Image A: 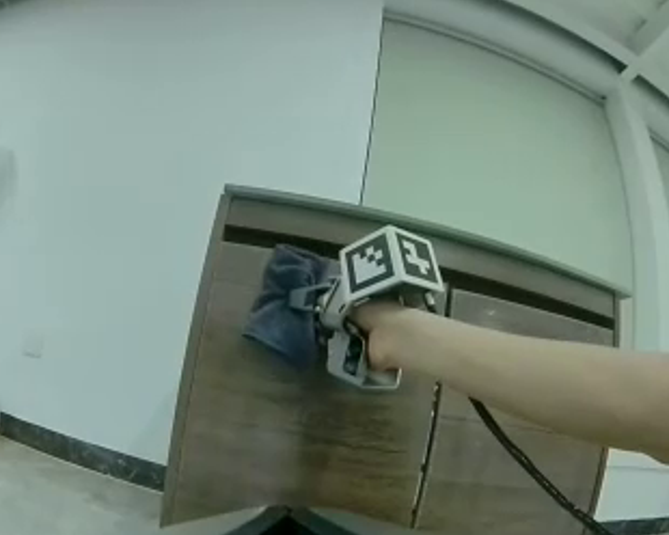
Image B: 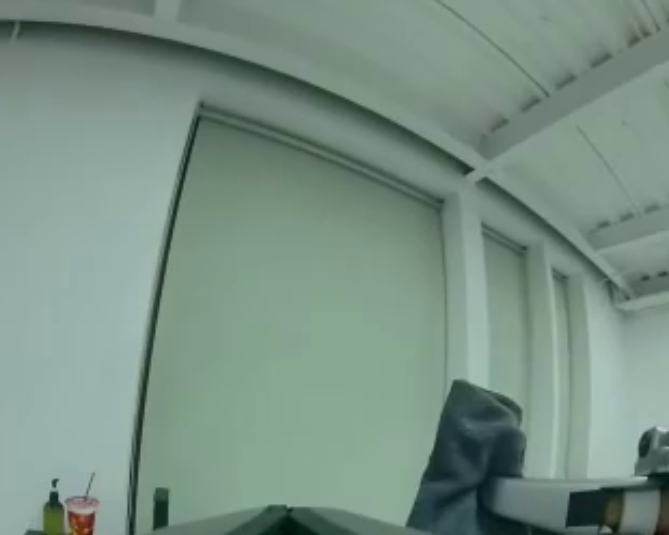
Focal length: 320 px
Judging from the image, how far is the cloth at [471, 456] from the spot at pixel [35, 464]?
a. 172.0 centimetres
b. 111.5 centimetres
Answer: b
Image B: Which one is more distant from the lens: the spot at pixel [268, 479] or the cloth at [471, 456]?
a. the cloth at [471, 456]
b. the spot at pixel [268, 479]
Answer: b
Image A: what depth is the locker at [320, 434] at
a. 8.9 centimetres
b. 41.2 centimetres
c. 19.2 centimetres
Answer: b
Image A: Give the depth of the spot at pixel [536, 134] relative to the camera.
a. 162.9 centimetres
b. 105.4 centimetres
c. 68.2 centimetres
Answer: a
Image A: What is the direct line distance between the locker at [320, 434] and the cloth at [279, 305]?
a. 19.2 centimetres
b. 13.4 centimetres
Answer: a
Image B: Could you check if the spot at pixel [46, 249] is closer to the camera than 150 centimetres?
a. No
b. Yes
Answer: b
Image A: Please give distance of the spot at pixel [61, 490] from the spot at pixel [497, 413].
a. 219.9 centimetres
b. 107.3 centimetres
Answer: b
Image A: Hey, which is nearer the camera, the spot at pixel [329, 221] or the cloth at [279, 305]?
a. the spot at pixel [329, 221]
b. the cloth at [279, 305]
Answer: b
